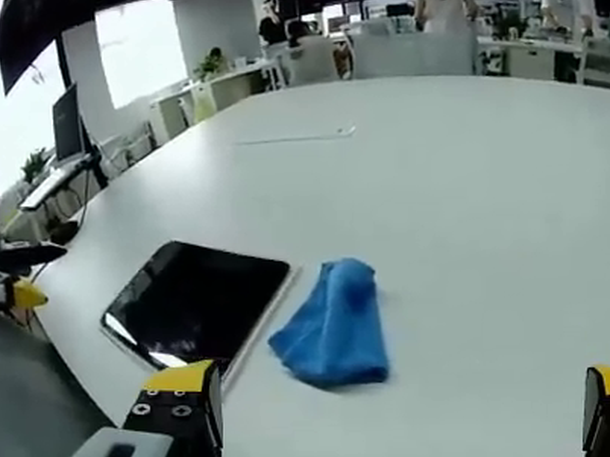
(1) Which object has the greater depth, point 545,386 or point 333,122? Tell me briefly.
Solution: Point 333,122 is deeper.
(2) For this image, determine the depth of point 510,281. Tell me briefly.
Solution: It's about 22.1 cm away.
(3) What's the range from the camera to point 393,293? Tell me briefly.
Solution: It's roughly 25.2 cm from the lens.
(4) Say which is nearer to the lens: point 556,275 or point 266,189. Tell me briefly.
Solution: That would be point 556,275.
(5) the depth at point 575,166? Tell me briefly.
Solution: Point 575,166 sits about 32.3 cm away.
